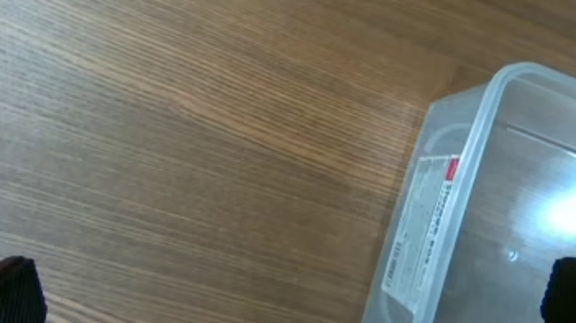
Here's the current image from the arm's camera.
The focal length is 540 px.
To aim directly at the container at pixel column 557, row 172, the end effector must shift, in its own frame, down.
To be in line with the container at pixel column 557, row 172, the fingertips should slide 17.9 centimeters to the right.
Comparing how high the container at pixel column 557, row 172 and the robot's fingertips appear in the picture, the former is higher.
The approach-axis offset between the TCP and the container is 23.5 centimeters.
